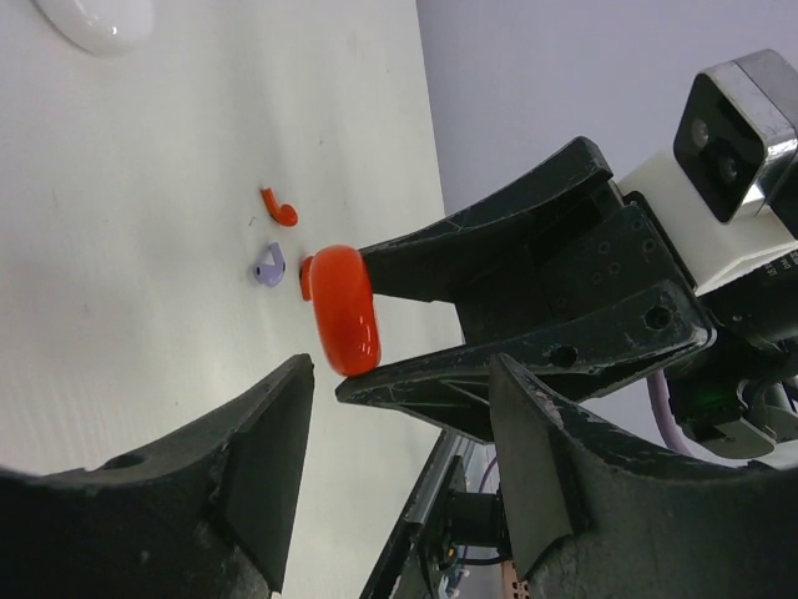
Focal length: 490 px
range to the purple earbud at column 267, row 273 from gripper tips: 17.1 cm.
